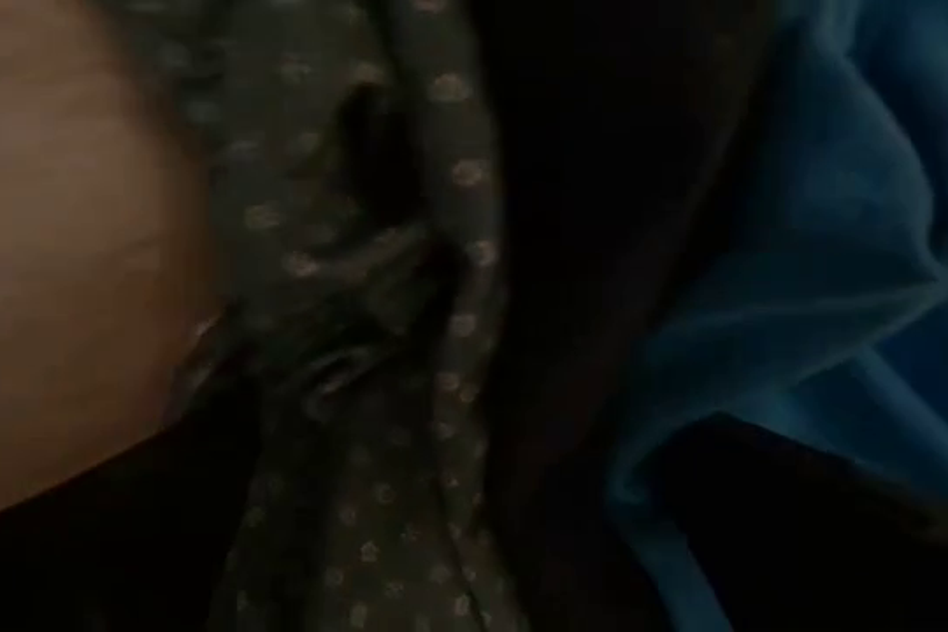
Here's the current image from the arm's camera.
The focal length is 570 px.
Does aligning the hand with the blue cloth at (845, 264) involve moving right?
Yes
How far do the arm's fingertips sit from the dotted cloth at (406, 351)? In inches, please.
0.7
